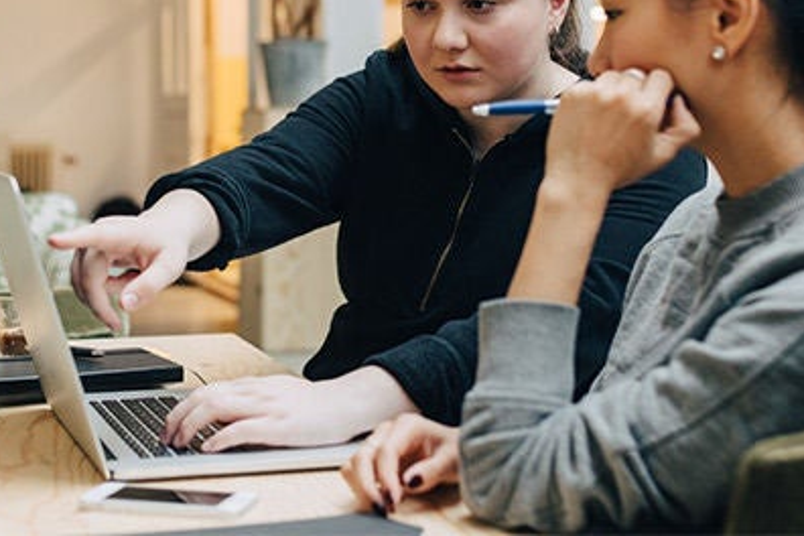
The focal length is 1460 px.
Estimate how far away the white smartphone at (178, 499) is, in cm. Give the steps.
Edge pixels: (82, 494), (253, 505)
Physical size across the line of sight: about 13.5 cm
Size in the image = sqrt((253 - 82)^2 + (505 - 494)^2) = 171 px
Depth = focal length * physical size / size in the image = 1460 * 13.5 / 171 = 115.3 cm
